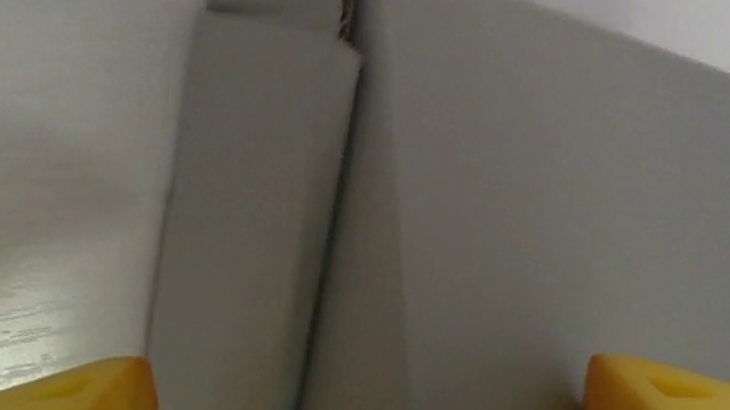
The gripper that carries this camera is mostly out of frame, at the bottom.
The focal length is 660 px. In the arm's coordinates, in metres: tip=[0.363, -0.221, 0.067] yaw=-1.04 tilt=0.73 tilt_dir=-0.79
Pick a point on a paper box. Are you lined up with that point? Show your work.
Paper box: pixel (549, 232)
Spot straight below the gripper: (355, 392)
Error right in the picture ≈ 0.033 m
Error up in the picture ≈ 0.018 m
Picture right, in the arm's axes = (cos(yaw), sin(yaw)) = (cos(-1.04), sin(-1.04)) = (0.506, -0.862)
Picture up, in the arm's axes = (-sin(yaw), cos(yaw)) = (0.862, 0.506)
Move = error right · picture right + error up · picture up = 0.033 · (0.506, -0.862) + 0.018 · (0.862, 0.506) = (0.032, -0.019) m
New position = tip + move = (0.363, -0.221) + (0.032, -0.019) = (0.395, -0.240) m
Length of the move = √(0.032² + (-0.019)²) = 0.037 m
Lined up (within 0.02 m)? 0.037 ≥ 0.02, so no
